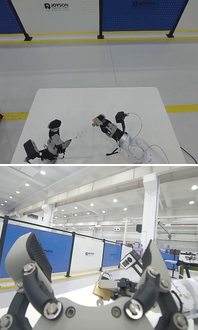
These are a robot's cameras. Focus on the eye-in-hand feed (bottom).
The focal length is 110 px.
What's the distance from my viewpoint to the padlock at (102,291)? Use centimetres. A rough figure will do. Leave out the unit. 30
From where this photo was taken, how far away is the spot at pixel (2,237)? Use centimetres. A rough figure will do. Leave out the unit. 167
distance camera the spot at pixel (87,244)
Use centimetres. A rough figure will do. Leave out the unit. 333
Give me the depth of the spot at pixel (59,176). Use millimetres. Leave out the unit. 5683
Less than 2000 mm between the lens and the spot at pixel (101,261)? no
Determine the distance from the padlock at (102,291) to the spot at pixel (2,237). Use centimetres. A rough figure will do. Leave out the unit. 213
